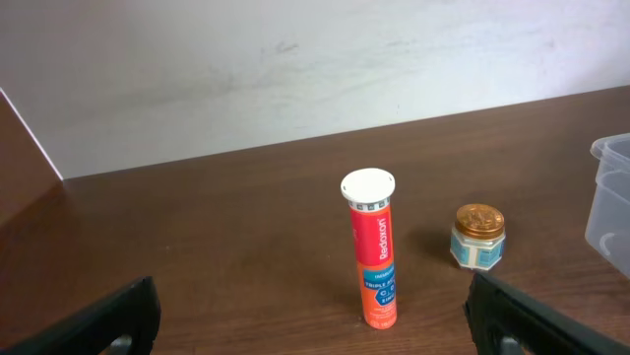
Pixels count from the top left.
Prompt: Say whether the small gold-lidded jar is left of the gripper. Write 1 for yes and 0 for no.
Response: 0

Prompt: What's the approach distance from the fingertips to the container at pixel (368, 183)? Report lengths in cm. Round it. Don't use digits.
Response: Eleven centimetres.

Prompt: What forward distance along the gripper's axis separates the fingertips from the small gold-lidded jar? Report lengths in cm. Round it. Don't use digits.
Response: Fifteen centimetres.

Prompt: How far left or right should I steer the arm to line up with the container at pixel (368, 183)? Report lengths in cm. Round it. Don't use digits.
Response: Three centimetres to the right.

